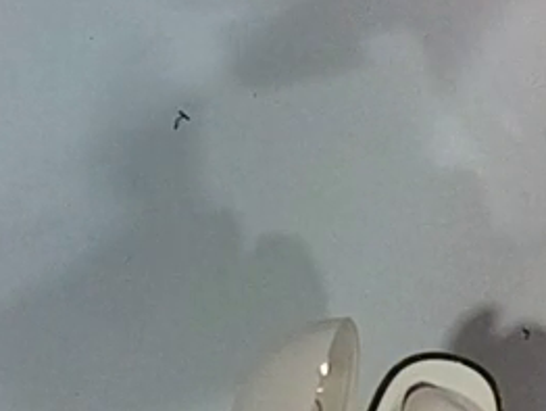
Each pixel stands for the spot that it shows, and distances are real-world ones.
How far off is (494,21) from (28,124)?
220mm

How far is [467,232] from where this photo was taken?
25.4cm

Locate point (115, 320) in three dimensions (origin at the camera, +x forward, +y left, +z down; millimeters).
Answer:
(262, 59, 43)

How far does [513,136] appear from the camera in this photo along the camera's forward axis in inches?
10.68

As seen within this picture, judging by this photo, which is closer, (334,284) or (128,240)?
(334,284)

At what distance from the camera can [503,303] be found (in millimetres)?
238

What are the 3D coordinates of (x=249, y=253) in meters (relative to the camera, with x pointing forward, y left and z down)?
(0.267, 0.009, 0.018)

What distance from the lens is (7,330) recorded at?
267 mm

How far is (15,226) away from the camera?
29.2cm

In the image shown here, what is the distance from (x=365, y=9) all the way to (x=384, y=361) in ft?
0.543

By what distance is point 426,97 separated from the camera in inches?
11.38

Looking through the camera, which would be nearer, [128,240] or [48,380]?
[48,380]

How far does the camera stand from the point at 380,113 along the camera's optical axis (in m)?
0.289

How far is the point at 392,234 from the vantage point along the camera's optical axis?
260 mm

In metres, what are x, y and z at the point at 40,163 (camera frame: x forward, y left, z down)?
(0.308, 0.104, -0.018)

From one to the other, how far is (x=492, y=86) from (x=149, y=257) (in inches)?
6.14

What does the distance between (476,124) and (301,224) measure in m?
0.081

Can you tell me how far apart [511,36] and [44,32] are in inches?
9.16

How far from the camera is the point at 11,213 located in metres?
0.296

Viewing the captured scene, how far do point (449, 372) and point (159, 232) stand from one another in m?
0.182
